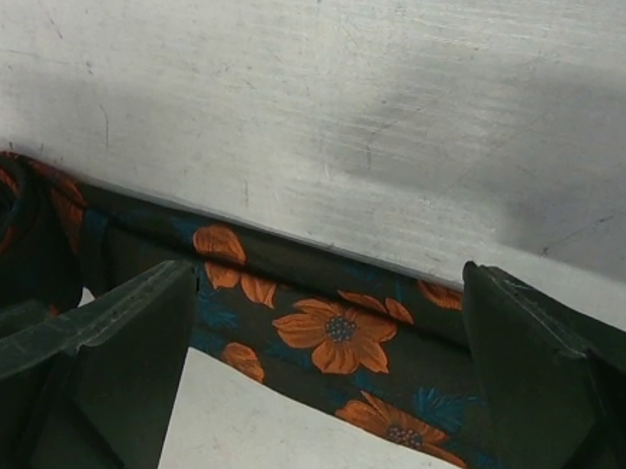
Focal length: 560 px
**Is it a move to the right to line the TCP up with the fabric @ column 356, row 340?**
Yes.

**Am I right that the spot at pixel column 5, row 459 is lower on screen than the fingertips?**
Yes.

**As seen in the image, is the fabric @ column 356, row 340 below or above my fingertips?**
Below.

